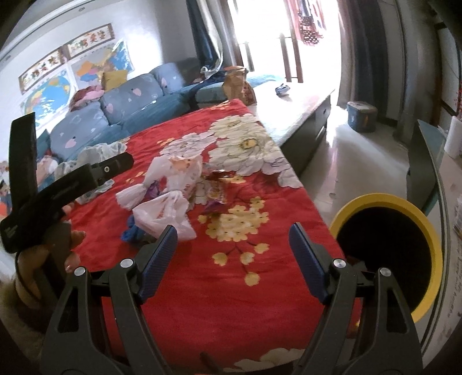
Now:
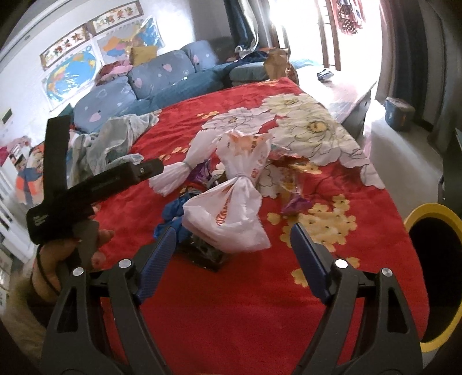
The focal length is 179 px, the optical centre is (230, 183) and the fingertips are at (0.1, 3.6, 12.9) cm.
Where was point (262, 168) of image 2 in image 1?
[194, 183]
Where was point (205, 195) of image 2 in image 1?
[149, 203]
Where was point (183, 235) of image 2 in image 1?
[140, 234]
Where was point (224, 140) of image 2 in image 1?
[167, 165]
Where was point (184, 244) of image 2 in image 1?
[138, 241]
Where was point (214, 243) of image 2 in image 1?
[153, 234]
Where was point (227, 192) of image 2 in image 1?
[164, 201]
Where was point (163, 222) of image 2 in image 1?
[128, 228]
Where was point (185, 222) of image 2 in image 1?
[136, 221]
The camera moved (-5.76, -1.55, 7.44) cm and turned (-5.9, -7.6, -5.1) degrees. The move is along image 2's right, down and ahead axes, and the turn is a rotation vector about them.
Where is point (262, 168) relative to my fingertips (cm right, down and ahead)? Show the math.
In image 1: (194, 183)
Lens distortion: small
Corrected for the turn = (194, 183) rotated by (5.9, 7.6, 5.1) degrees = (219, 163)
Disparity in x = 219 - 262 = -43 px
Pixels from centre = 219 - 230 = -11 px
Depth = (focal length * move right - pixels from centre * move ahead) / disparity = (179 * (-5.76) - (-11) * 7.44) / (-43) = (-1031.04 - (-81.84)) / (-43) = -949.2 / (-43) = 22.1 cm
Right of the camera = (x - centre x) * depth / focal length = (262 - 230) * 22.1 / 179 = 4.0 cm
Down from the camera = (y - centre y) * depth / focal length = (168 - 183) * 22.1 / 179 = -1.9 cm
From the fingertips = (right, down, depth) - fingertips = (4.0, -1.9, 22.1) - (0.1, 3.6, 12.9) = (3.9, -5.5, 9.2) cm
Between the fingers? no
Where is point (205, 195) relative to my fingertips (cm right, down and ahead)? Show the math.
In image 1: (149, 203)
Lens distortion: too large to triangulate
Depth ≈ 15.0 cm
Right of the camera = (x - centre x) * depth / focal length = (205 - 230) * 15.0 / 179 = -2.1 cm
Down from the camera = (y - centre y) * depth / focal length = (195 - 183) * 15.0 / 179 = 1.0 cm
From the fingertips = (right, down, depth) - fingertips = (-2.1, 1.0, 15.0) - (0.1, 3.6, 12.9) = (-2.2, -2.6, 2.1) cm
Between the fingers? no
